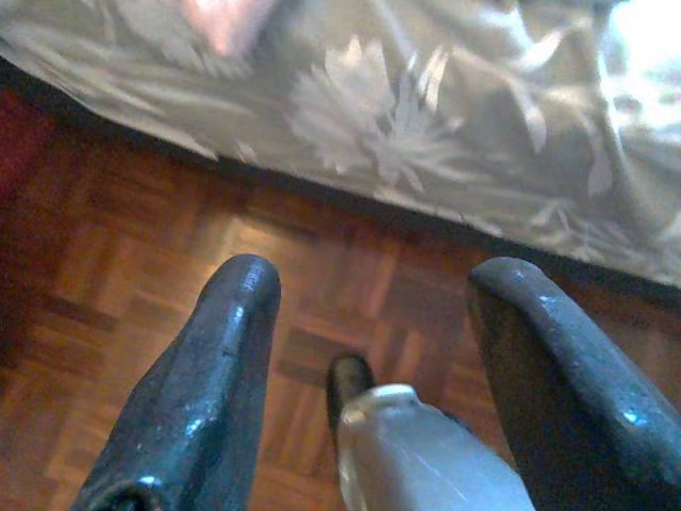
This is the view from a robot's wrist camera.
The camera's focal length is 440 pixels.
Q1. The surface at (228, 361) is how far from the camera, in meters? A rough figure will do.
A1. approx. 0.06 meters

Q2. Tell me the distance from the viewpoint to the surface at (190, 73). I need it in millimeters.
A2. approx. 403 millimeters

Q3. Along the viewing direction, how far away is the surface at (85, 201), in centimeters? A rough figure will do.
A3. approx. 76 centimeters

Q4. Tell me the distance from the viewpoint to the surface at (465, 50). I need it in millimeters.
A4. approx. 307 millimeters

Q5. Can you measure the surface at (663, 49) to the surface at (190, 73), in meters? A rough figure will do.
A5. approx. 0.38 meters

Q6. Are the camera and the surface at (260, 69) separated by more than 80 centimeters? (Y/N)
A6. N

